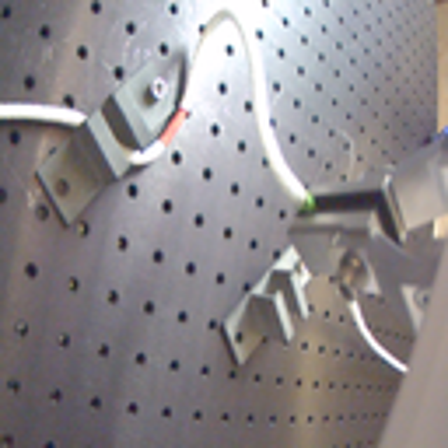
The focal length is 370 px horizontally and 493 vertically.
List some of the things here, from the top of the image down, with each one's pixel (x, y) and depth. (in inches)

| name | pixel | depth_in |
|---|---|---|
| gray metal bracket | [134, 117] | 7.7 |
| gray metal bracket | [271, 306] | 10.1 |

